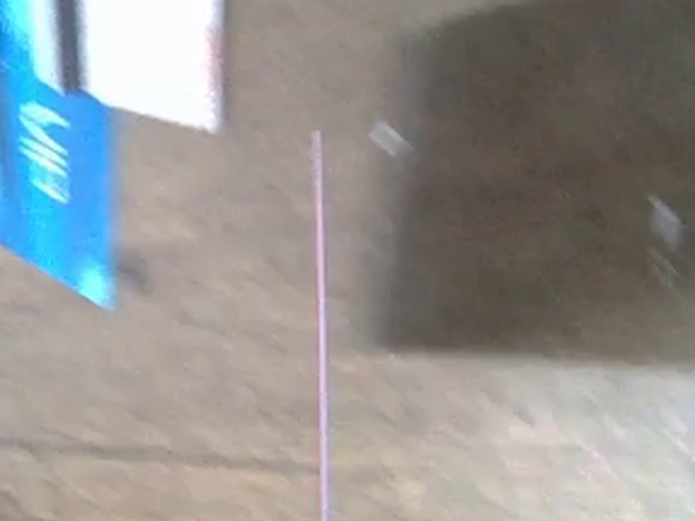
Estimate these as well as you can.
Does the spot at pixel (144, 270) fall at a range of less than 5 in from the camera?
No
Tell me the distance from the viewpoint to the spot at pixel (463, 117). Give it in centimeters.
15.1 cm
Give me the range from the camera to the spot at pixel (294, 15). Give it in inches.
6.6 in
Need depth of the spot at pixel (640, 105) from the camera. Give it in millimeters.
133 mm
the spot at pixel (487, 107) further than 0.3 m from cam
No
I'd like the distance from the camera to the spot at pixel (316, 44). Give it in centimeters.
16.5 cm
